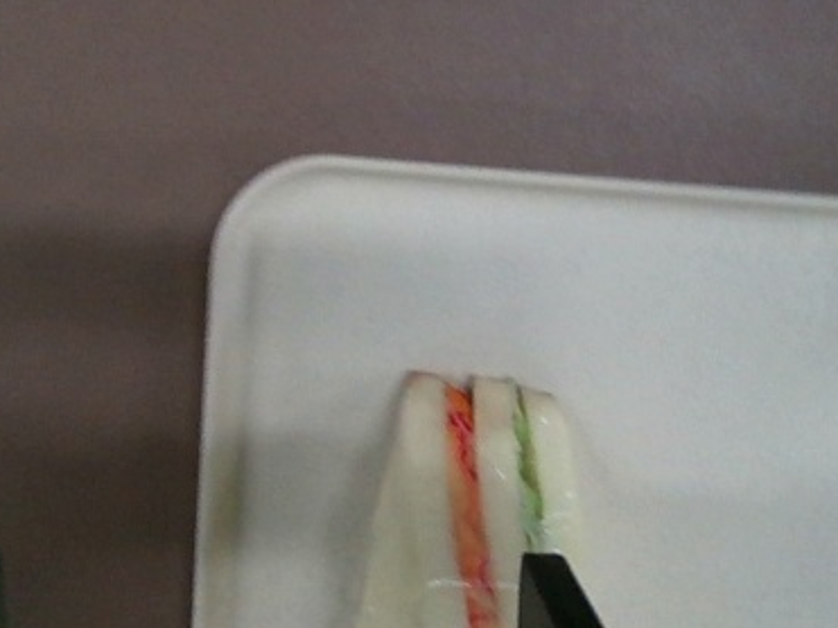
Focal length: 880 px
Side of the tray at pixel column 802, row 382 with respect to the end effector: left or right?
right
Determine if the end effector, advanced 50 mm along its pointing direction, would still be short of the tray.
Yes.
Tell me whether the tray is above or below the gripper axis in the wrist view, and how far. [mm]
5 up
